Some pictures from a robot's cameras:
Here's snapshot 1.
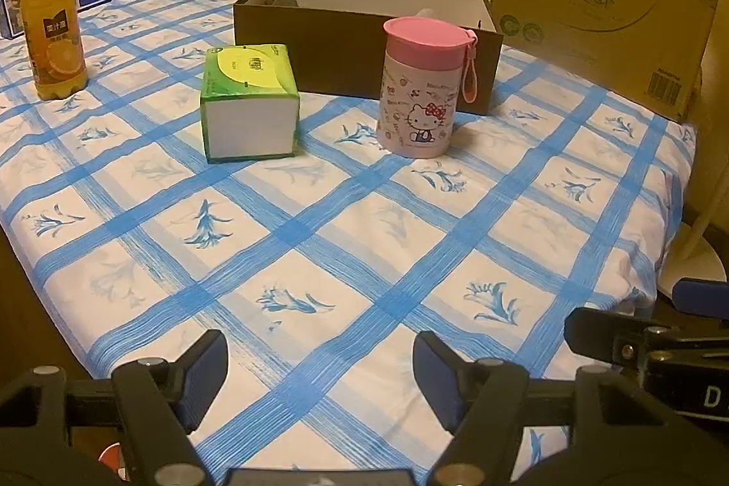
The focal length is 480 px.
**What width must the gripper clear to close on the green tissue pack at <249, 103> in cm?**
9.9 centimetres

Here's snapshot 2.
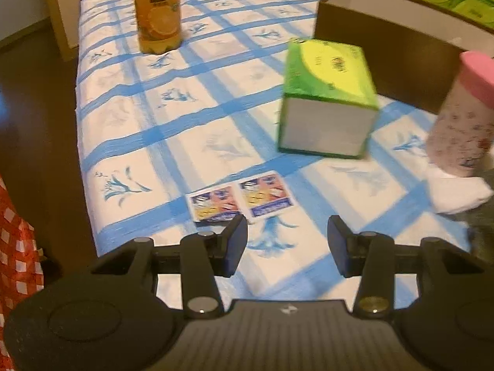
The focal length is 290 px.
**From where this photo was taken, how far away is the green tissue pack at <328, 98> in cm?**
27.5 centimetres

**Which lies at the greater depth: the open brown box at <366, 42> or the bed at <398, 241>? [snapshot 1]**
the open brown box

